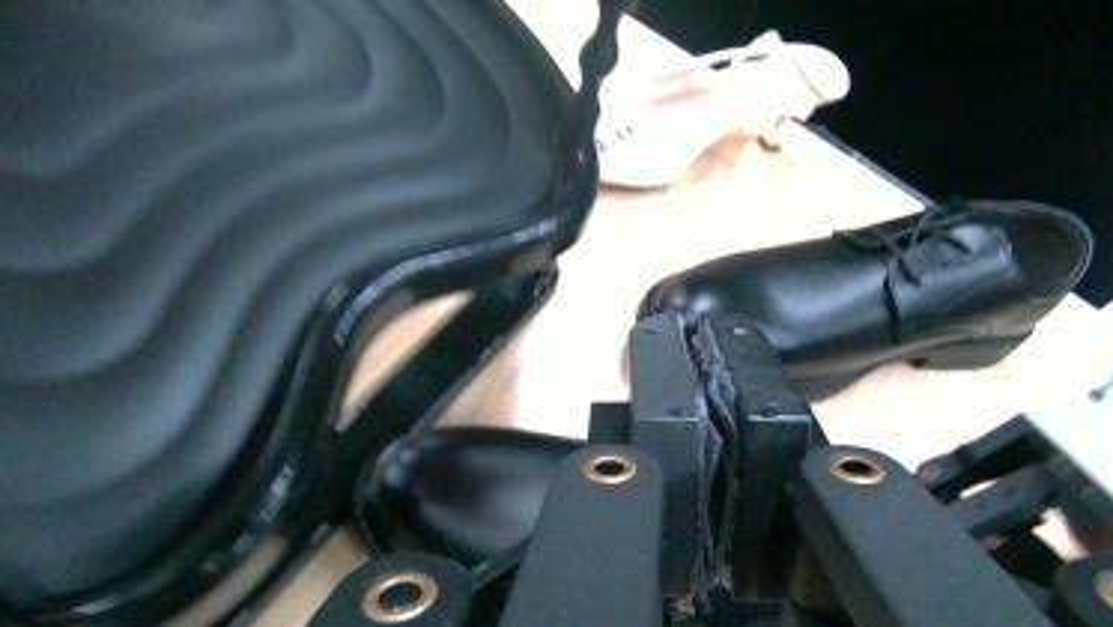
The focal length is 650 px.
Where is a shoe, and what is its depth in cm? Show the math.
Pixel: (926, 291)
Edge pixels: (857, 232), (881, 361)
Apparent size = √((881 − 857)² + (361 − 232)²) = 131 px
True size ≈ 7.5 cm
Distance from the camera = focal length × true size ÷ apparent size = 650 × 7.5 ÷ 131 = 37.2 cm
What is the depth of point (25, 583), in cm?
15.0
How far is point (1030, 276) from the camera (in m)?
0.369
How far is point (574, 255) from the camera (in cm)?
39.8
